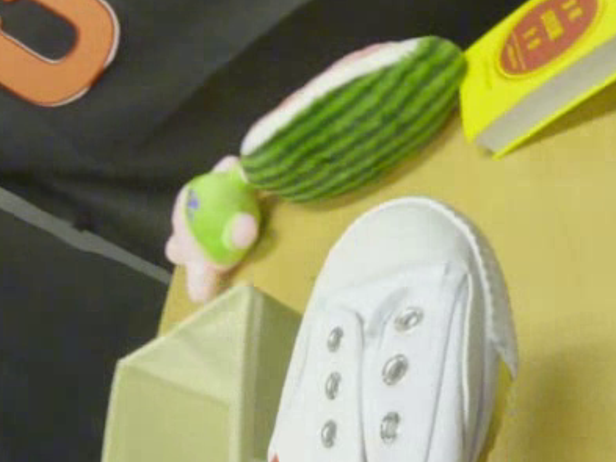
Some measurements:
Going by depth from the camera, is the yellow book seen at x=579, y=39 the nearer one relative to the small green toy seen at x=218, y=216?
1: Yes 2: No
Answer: 1
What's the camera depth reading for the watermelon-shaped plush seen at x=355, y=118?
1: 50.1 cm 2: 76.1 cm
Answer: 1
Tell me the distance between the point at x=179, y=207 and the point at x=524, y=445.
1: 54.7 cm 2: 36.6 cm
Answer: 1
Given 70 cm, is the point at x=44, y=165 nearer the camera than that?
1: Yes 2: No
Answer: 2
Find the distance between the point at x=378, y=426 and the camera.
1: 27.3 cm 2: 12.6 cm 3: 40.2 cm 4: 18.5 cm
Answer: 2
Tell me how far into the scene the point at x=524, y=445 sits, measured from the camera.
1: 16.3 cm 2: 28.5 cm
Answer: 2
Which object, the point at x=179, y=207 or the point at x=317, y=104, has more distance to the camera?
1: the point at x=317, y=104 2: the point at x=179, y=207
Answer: 2
